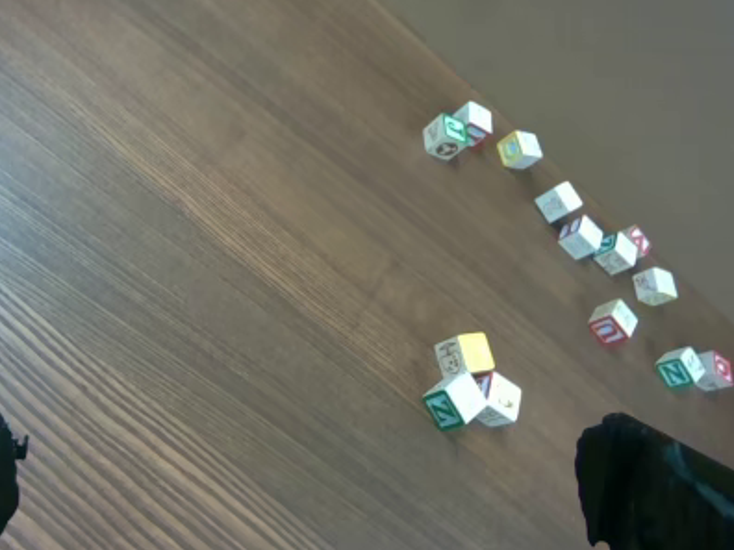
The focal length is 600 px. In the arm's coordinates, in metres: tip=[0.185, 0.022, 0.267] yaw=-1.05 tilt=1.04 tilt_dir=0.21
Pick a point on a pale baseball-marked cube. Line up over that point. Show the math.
Pale baseball-marked cube: at (453, 400)
Where the gripper would land: (50, 525)
Error right in the picture ≈ 0.256 m
Error up in the picture ≈ 0.091 m
Picture right, in the arm's axes = (cos(yaw), sin(yaw)) = (cos(-1.05), sin(-1.05)) = (0.498, -0.867)
Picture up, in the arm's axes = (-sin(yaw), cos(yaw)) = (0.867, 0.498)
Move = error right × picture right + error up × picture up = 0.256 × (0.498, -0.867) + 0.091 × (0.867, 0.498) = (0.206, -0.177) m
Target = tip + move = (0.185, 0.022) + (0.206, -0.177) = (0.391, -0.155) m
Length of the move = √(0.206² + (-0.177)²) = 0.272 m
Lined up before moving (within 0.02 m)? 0.272 ≥ 0.02, so no
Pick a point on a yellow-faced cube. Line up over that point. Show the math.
Yellow-faced cube: at (462, 352)
Where the gripper would land: (50, 525)
Error right in the picture ≈ 0.271 m
Error up in the picture ≈ 0.129 m
Picture right, in the arm's axes = (cos(yaw), sin(yaw)) = (cos(-1.05), sin(-1.05)) = (0.498, -0.867)
Picture up, in the arm's axes = (-sin(yaw), cos(yaw)) = (0.867, 0.498)
Move = error right × picture right + error up × picture up = 0.271 × (0.498, -0.867) + 0.129 × (0.867, 0.498) = (0.247, -0.171) m
Target = tip + move = (0.185, 0.022) + (0.247, -0.171) = (0.432, -0.149) m
Length of the move = √(0.247² + (-0.171)²) = 0.300 m
Lined up before moving (within 0.02 m)? 0.300 ≥ 0.02, so no
